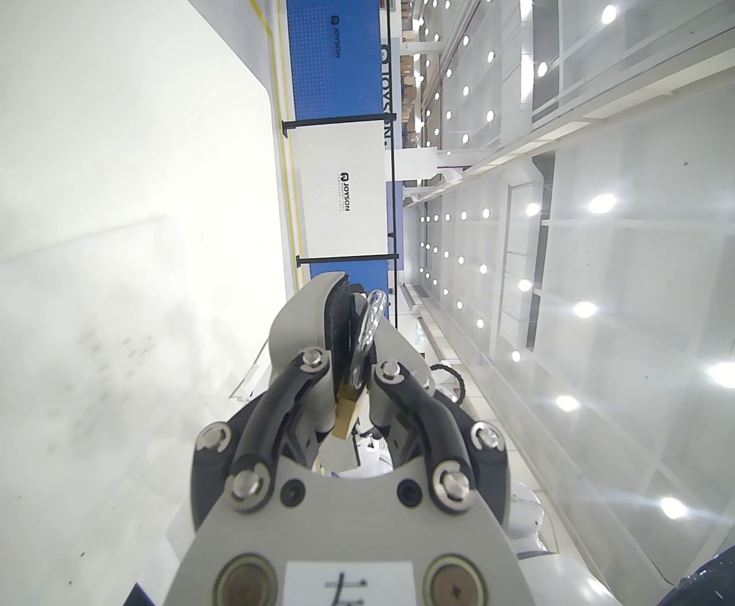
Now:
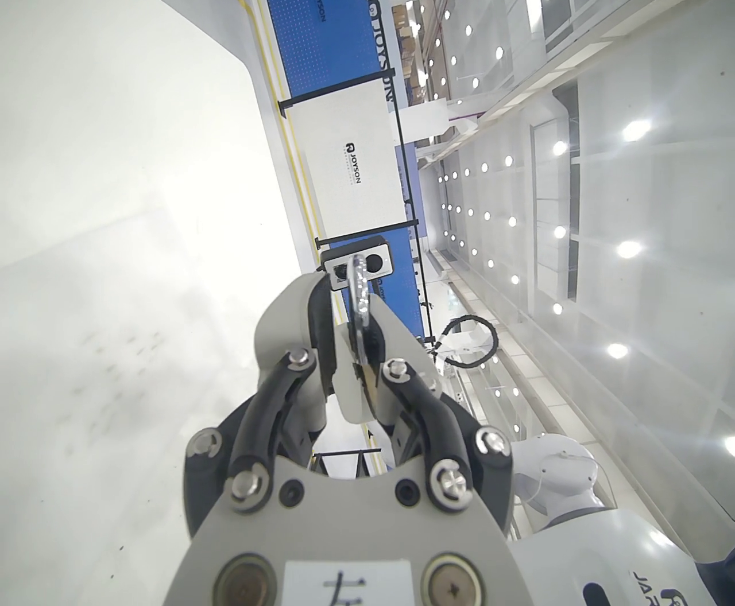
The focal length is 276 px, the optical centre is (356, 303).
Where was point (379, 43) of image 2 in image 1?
[384, 86]
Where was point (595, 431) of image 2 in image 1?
[541, 479]
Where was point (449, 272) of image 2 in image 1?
[420, 307]
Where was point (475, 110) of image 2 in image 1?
[461, 163]
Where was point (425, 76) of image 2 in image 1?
[421, 123]
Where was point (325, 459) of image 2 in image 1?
hidden
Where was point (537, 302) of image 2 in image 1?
[498, 347]
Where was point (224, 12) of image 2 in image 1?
[246, 29]
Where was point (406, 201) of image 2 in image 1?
[389, 234]
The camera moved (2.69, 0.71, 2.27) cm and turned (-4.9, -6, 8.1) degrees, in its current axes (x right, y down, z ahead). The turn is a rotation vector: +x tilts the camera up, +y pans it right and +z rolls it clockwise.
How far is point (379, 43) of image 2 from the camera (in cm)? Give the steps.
In image 1: (384, 86)
Lens distortion: too large to triangulate
Estimated depth ≈ 217.5 cm
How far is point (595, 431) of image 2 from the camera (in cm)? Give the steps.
In image 1: (541, 479)
Lens distortion: too large to triangulate
Estimated depth ≈ 472.5 cm
